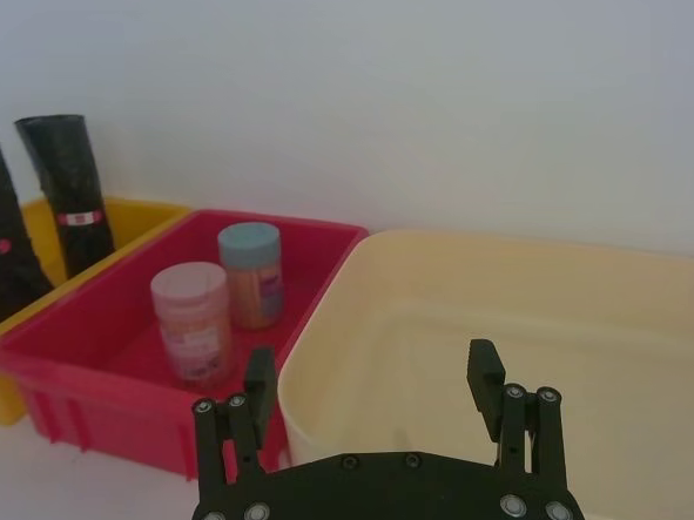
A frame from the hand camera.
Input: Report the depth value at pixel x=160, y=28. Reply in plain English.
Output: Pixel x=160, y=28 has a depth from the camera of 40.6 cm.
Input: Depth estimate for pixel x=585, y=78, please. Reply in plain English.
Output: The range from the camera to pixel x=585, y=78 is 31.6 cm.
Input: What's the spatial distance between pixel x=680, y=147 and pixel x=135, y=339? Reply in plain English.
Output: The actual distance between pixel x=680, y=147 and pixel x=135, y=339 is close to 43.6 cm.
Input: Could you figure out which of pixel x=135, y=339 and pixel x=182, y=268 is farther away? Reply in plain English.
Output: Between pixel x=135, y=339 and pixel x=182, y=268, the more distant from the lens is pixel x=135, y=339.
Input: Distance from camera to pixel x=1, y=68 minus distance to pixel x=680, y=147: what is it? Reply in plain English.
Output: The extra depth of pixel x=1, y=68 over pixel x=680, y=147 is 14.8 cm.
